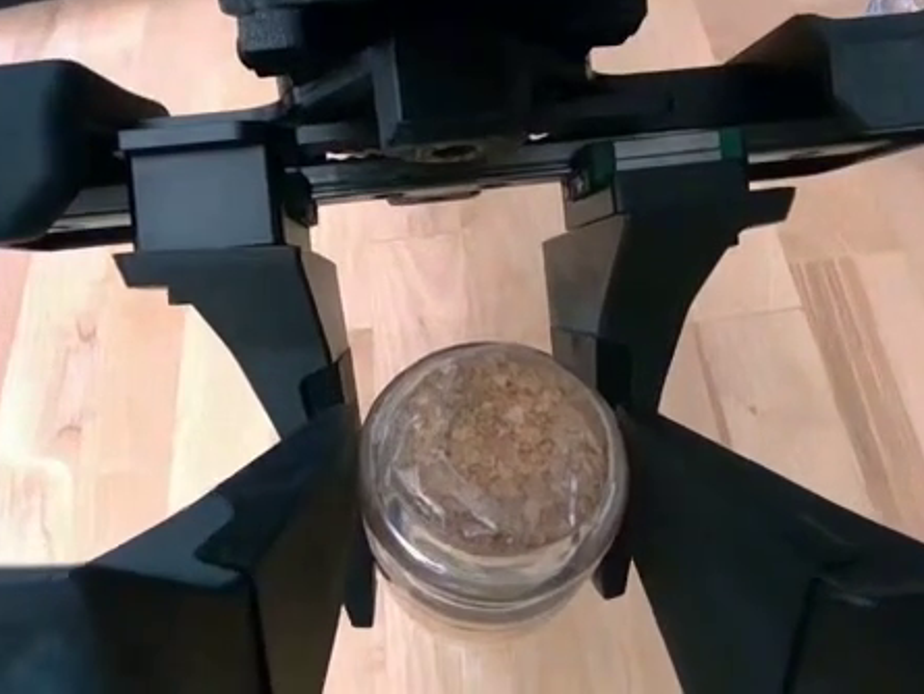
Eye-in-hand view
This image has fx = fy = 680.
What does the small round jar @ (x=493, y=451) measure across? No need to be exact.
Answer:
4 centimeters
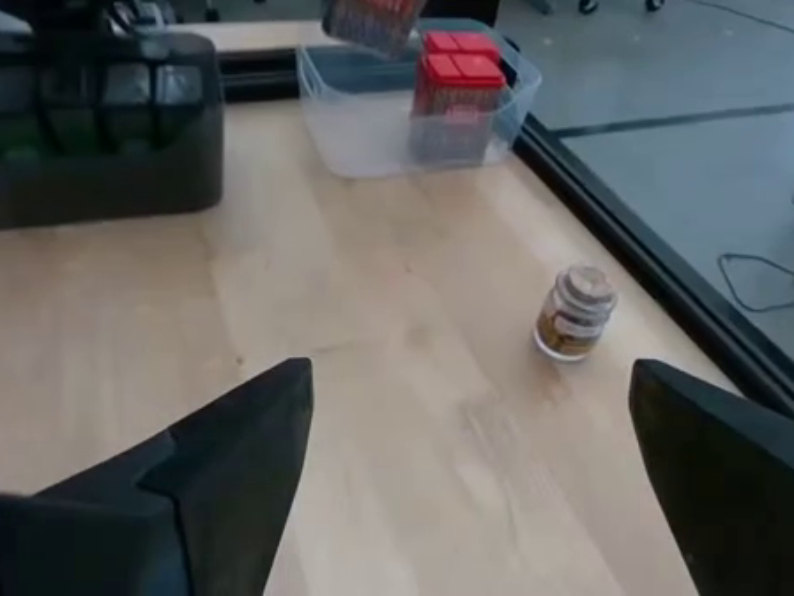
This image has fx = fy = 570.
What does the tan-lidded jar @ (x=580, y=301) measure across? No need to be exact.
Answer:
4 centimeters
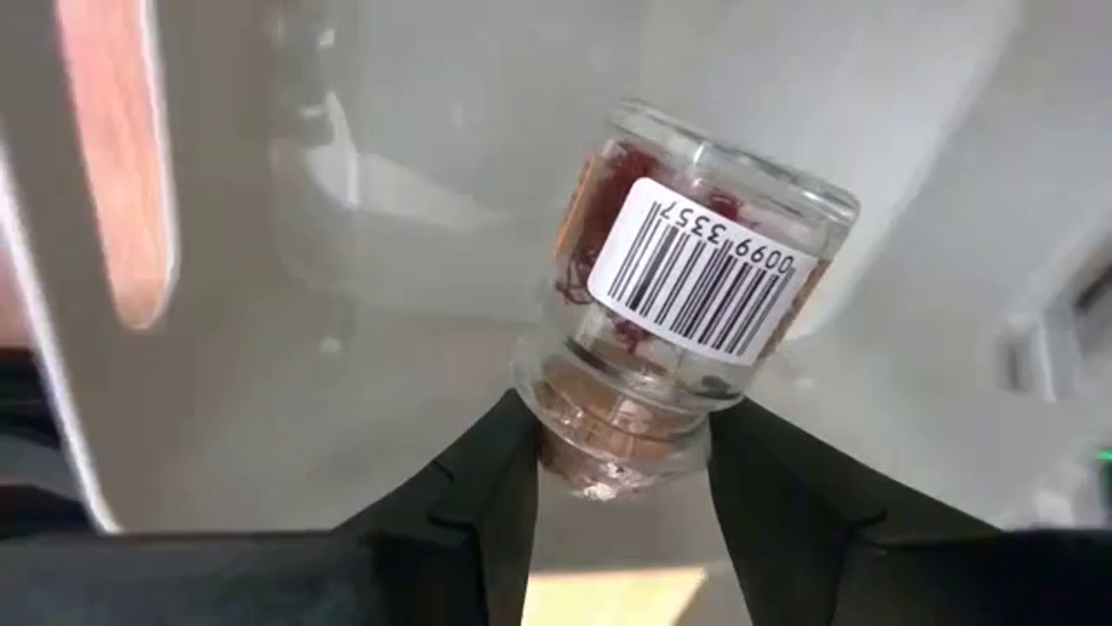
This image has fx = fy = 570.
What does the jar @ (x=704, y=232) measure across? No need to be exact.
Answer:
3 centimeters
